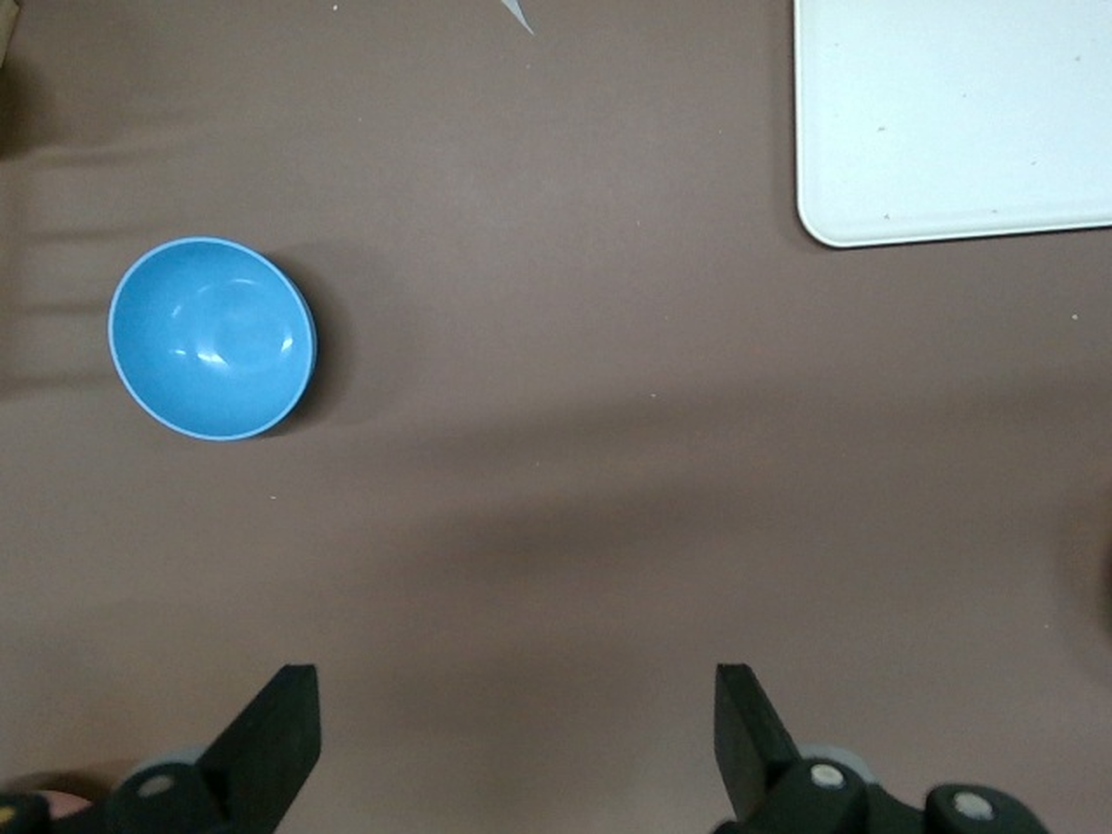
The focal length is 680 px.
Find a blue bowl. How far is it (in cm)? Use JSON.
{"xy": [211, 329], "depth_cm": 47.9}
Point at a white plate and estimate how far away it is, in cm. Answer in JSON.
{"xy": [956, 117], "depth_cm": 46.8}
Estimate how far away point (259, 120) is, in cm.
46.5
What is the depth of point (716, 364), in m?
0.500
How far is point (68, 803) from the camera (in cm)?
52.4
